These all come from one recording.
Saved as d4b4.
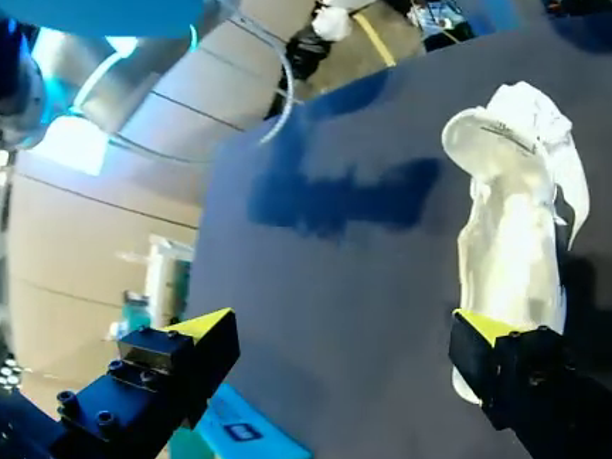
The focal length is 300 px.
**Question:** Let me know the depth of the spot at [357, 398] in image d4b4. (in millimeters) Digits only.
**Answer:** 352

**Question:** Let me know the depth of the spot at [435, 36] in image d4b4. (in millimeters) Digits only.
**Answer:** 847

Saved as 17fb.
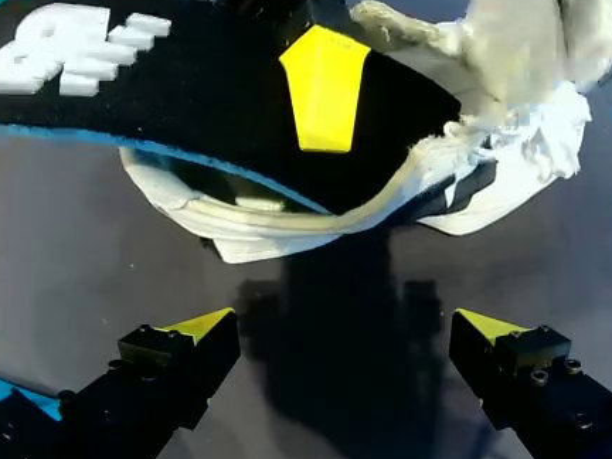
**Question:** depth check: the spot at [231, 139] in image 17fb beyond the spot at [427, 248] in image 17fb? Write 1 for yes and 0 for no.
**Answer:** 0

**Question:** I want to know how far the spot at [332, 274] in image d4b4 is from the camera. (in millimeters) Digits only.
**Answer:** 436

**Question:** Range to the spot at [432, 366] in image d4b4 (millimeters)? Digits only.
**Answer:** 286

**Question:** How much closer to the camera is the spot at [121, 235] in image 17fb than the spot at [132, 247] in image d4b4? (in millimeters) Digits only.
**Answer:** 1716

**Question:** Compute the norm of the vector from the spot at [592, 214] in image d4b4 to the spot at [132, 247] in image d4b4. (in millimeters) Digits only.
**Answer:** 2331

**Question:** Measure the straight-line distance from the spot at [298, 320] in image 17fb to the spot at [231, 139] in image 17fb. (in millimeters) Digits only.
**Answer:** 141

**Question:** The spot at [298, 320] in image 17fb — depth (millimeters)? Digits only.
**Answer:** 191

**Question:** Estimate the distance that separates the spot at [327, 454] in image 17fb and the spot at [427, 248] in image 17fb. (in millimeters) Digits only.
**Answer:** 169

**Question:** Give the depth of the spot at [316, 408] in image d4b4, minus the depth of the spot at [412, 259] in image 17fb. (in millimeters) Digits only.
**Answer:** 215

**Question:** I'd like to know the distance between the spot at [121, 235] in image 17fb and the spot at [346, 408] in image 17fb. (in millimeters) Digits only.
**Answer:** 213

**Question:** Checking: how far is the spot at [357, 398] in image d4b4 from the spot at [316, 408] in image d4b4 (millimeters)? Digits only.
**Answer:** 89

